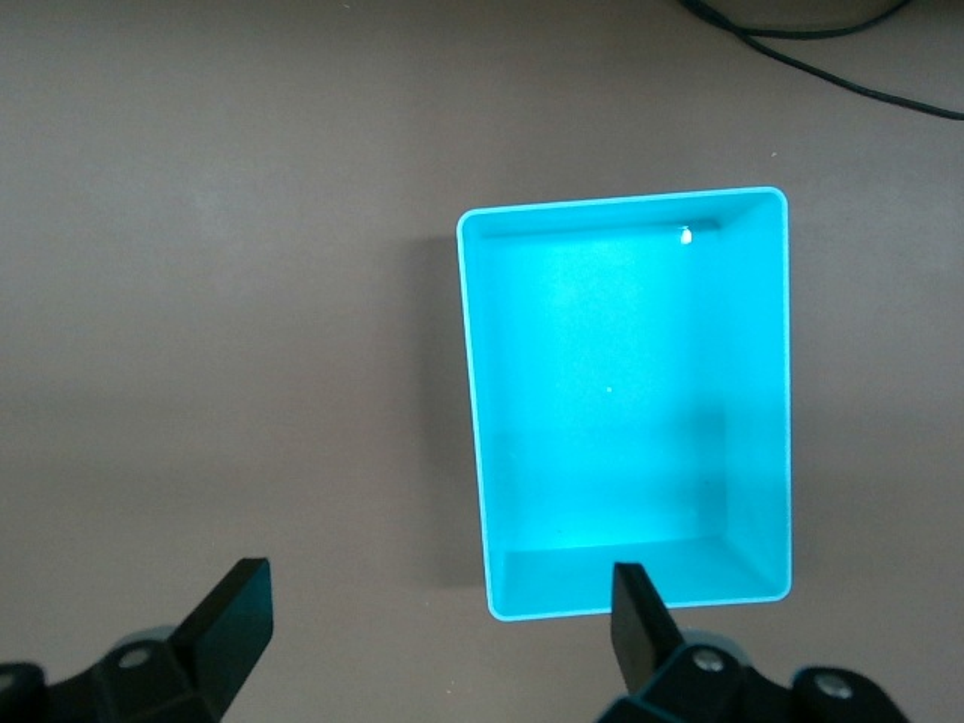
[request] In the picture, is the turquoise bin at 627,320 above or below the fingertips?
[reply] above
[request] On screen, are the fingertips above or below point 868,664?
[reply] above
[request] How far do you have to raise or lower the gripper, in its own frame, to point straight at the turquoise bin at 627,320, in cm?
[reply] up: 5.7 cm
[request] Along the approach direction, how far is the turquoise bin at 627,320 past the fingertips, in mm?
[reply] 368 mm
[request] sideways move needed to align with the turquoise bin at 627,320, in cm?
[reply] right: 14.1 cm
